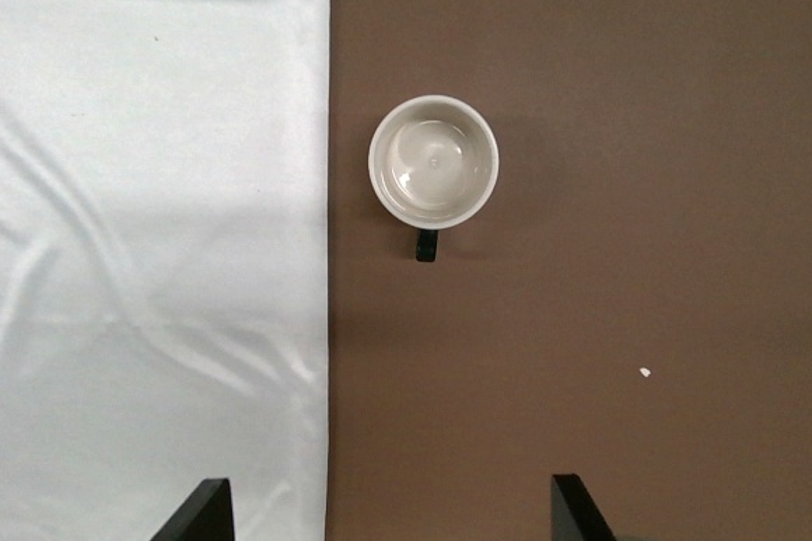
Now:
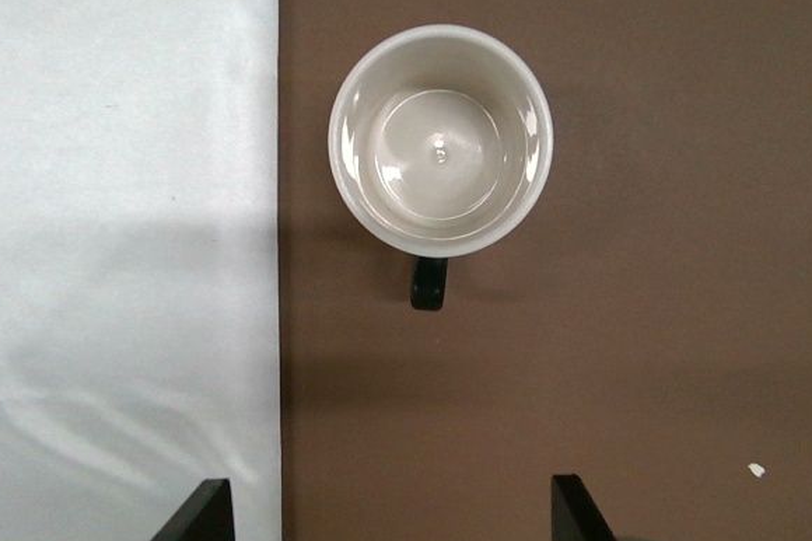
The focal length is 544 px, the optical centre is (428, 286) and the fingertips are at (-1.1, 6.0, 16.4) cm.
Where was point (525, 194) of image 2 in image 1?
[484, 191]
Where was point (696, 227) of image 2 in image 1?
[601, 208]
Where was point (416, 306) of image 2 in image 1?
[419, 260]
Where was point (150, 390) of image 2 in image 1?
[241, 319]
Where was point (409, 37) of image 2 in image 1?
[416, 102]
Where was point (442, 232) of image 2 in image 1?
[435, 213]
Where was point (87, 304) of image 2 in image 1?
[200, 261]
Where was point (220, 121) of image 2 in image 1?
[290, 140]
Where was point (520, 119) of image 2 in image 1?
[482, 145]
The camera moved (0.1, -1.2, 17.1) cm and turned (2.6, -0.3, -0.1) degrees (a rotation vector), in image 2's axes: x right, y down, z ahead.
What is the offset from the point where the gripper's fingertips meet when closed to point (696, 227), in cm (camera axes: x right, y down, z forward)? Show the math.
In image 1: (601, 208)
Lens distortion: small
Corrected for the turn = (601, 208) rotated by (-2.6, 0.3, 0.1) degrees = (603, 233)
Disparity in x = 603 - 696 = -93 px
Pixels from centre = 603 - 428 = 175 px
Depth = (focal length · move right - pixels from centre · move ahead) / disparity = (544 · 0.1 - 175 · 17.1) / (-93) = (54.4 - 2992.5) / (-93) = -2938.1 / (-93) = 31.6 cm
Right of the camera ≈ 15.7 cm
Down from the camera ≈ -3.5 cm
From the fingertips = (right, down, depth) - fingertips = (15.7, -3.5, 31.6) - (-1.1, 6.0, 16.4) = (16.8, -9.5, 15.2) cm
If I closed now, would that point be between the fingertips? no
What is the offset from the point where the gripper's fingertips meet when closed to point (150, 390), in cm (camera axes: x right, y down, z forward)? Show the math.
In image 1: (241, 319)
Lens distortion: small
Corrected for the turn = (241, 319) rotated by (-2.6, 0.3, 0.1) degrees = (243, 343)
Disparity in x = 243 - 150 = 93 px
Pixels from centre = 243 - 428 = -185 px
Depth = (focal length · move right - pixels from centre · move ahead) / disparity = (544 · 0.1 - (-185) · 17.1) / 93 = (54.4 - (-3163.5)) / 93 = 3217.9 / 93 = 34.6 cm
Right of the camera ≈ -17.9 cm
Down from the camera ≈ 6.6 cm
From the fingertips = (right, down, depth) - fingertips = (-17.9, 6.6, 34.6) - (-1.1, 6.0, 16.4) = (-16.8, 0.6, 18.2) cm
If I closed now, would that point be between the fingertips? no
